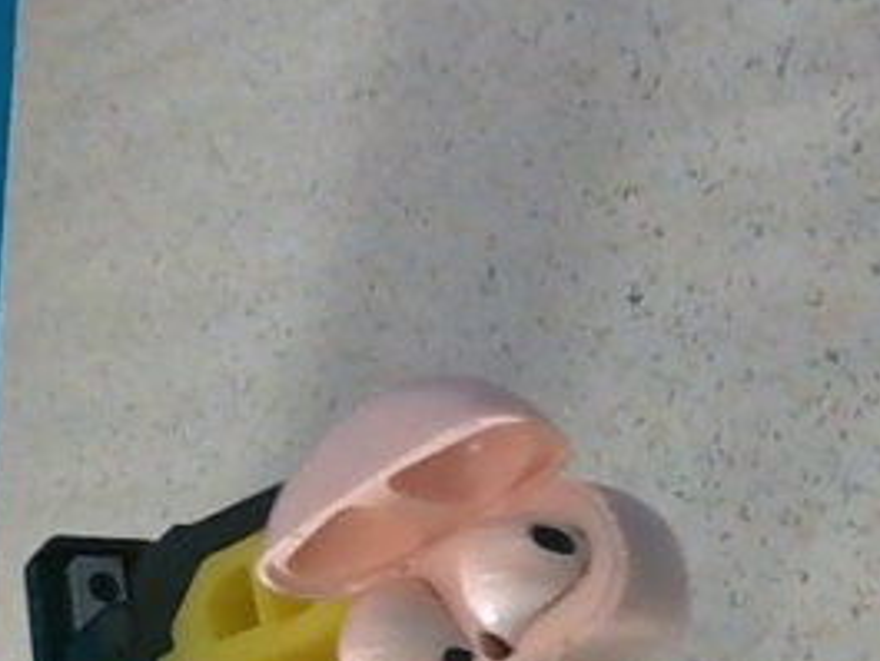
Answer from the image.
Query: Would a ruler show the earbud at <519, 569> as wider than 3 cm?
(A) No
(B) Yes
Result: (A) No
Query: How far into the scene is the earbud at <519, 569>, counting from the camera?
(A) 15.5 cm
(B) 28.8 cm
(C) 8.3 cm
Result: (A) 15.5 cm
